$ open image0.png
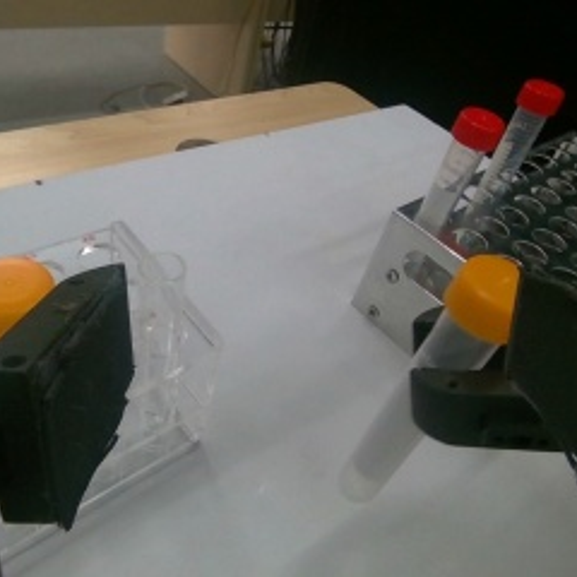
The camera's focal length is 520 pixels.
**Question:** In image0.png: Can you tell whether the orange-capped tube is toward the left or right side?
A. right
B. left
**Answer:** B

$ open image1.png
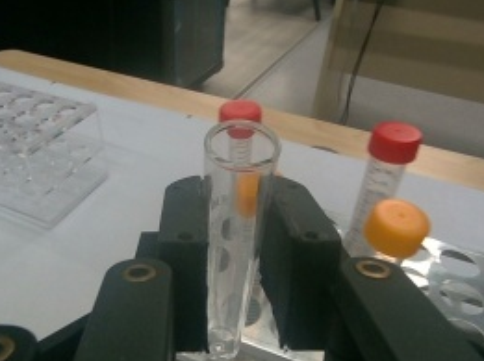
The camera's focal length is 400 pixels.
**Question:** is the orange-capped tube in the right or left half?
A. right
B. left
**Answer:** A

